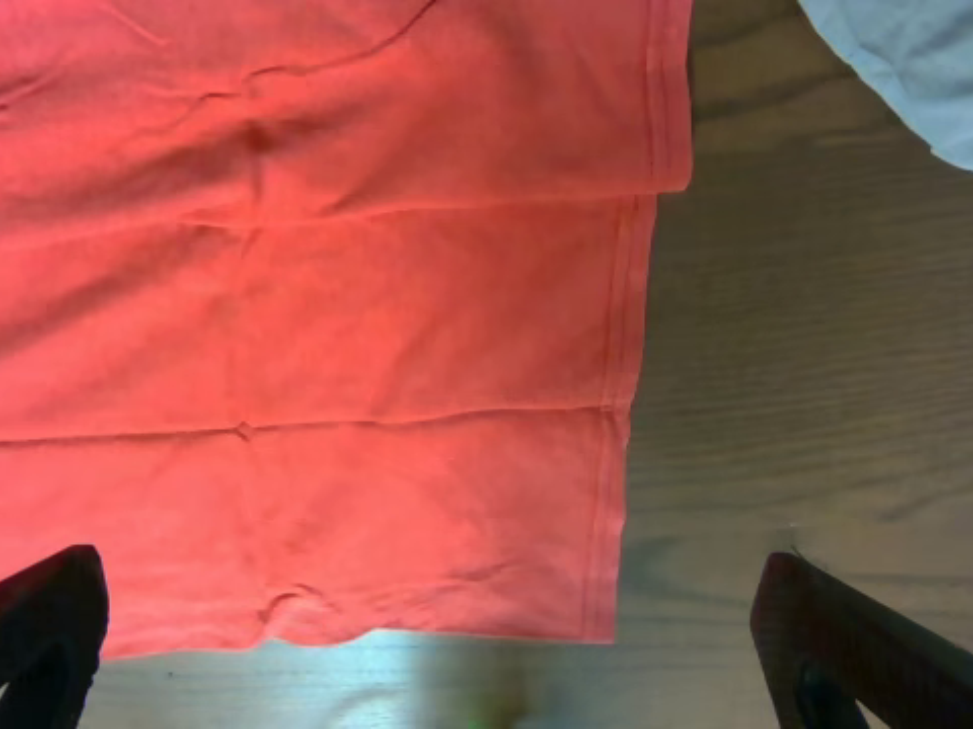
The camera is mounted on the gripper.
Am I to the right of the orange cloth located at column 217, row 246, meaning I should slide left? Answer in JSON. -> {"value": true}
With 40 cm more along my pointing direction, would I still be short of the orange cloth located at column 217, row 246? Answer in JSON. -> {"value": false}
